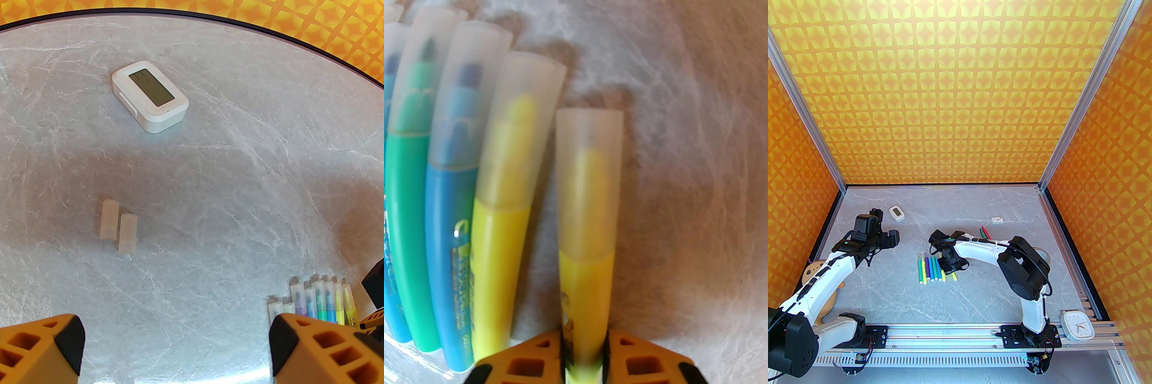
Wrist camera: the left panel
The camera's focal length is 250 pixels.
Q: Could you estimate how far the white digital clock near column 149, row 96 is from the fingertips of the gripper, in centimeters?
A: 22.4 cm
